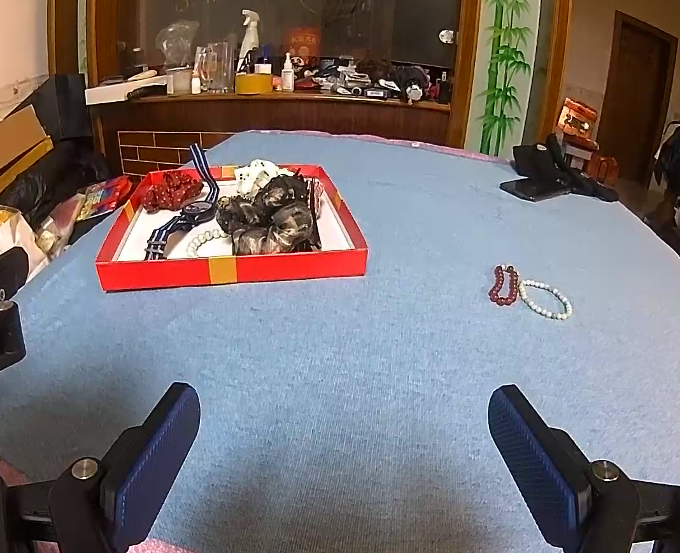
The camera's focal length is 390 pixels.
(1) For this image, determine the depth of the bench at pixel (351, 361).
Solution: Around 0.284 metres.
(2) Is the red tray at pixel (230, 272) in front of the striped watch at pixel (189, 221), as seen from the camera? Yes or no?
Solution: yes
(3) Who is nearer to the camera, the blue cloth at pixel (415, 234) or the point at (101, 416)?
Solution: I'd say the point at (101, 416).
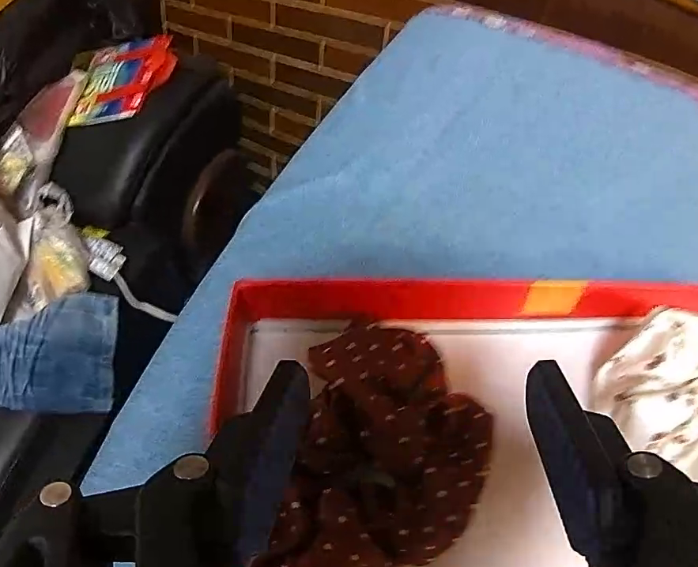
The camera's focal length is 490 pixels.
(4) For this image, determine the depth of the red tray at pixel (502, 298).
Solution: Around 0.184 metres.
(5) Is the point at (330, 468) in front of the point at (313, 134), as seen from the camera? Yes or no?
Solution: yes
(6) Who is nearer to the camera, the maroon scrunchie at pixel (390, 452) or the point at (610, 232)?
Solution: I'd say the maroon scrunchie at pixel (390, 452).
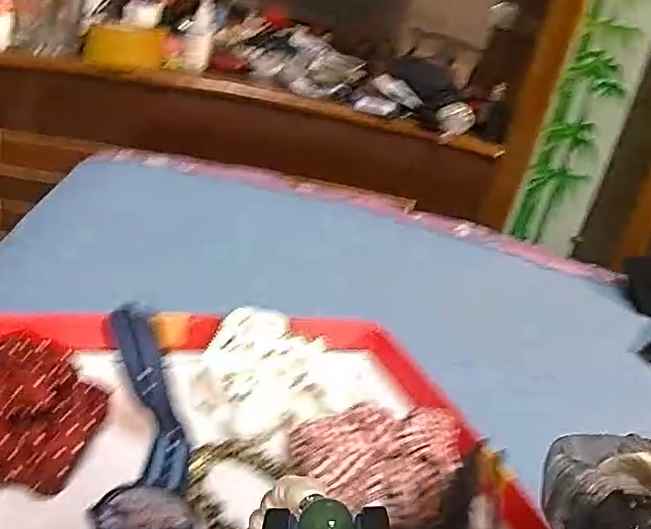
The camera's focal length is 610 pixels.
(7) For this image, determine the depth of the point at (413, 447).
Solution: Around 0.267 metres.
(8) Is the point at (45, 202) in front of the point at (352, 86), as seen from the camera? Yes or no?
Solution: yes
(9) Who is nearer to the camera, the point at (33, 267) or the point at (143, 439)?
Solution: I'd say the point at (143, 439).
